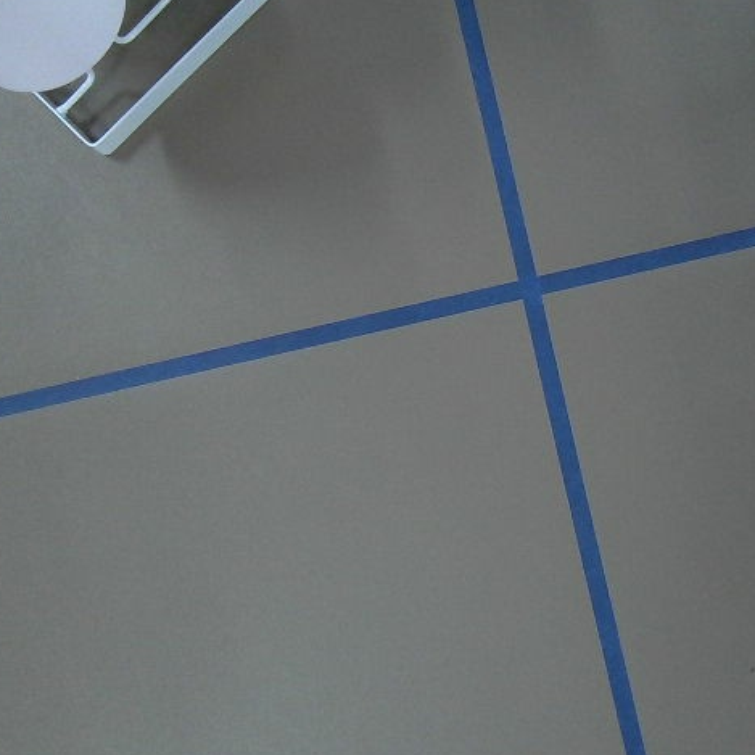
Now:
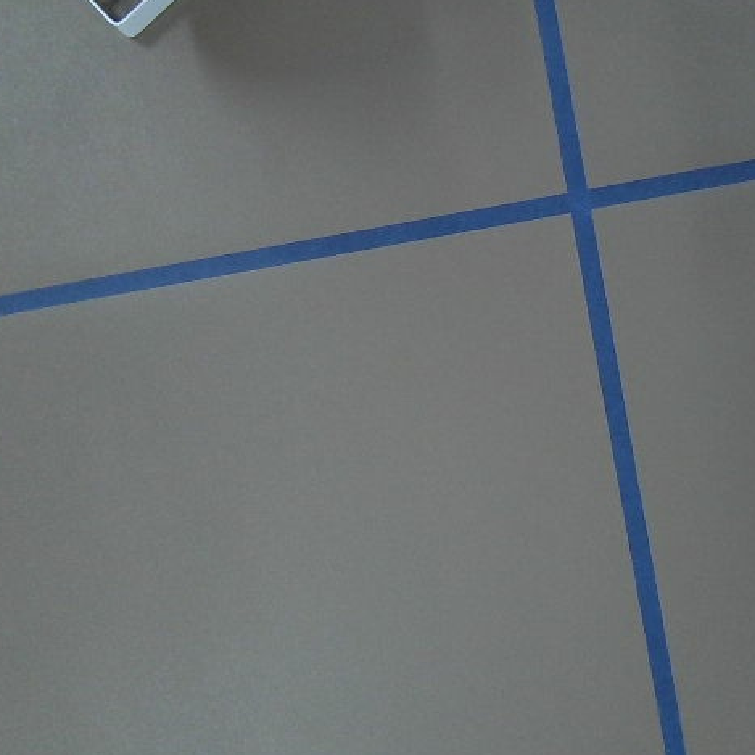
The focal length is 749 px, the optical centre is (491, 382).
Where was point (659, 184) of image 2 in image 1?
[603, 268]
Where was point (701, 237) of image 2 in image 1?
[645, 316]
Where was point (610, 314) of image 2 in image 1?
[564, 392]
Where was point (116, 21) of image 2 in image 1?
[92, 142]
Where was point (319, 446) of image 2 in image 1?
[295, 530]
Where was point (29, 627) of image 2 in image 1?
[23, 716]
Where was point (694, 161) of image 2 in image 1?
[635, 246]
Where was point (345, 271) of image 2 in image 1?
[313, 362]
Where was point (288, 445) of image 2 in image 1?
[266, 529]
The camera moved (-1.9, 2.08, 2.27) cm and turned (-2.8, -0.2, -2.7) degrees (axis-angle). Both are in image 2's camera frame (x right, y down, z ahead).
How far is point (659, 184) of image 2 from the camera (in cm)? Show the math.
Same point in image 1: (603, 268)
Lens distortion: small
Corrected for the turn = (603, 268) rotated by (2.8, 0.2, 2.7) degrees = (613, 236)
Shift in y = 236 − 184 = 52 px
Pixels from centre = 236 − 382 = -146 px
Depth = (focal length × move down − pixels from centre × move ahead) / shift = (749 × 2.08 − (-146) × 2.27) / 52 = (1557.92 − (-331.42)) / 52 = 1889.34 / 52 = 36.3 cm
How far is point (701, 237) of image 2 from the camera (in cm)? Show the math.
Same point in image 1: (645, 316)
Lens distortion: small
Corrected for the turn = (645, 316) rotated by (2.8, 0.2, 2.7) degrees = (652, 286)
Shift in x = 652 − 701 = -49 px
Pixels from centre = 652 − 491 = 161 px
Depth = (focal length × move right − pixels from centre × move ahead) / shift = (749 × (-1.9) − 161 × 2.27) / (-49) = (-1423.1 − 365.47) / (-49) = -1788.57 / (-49) = 36.5 cm
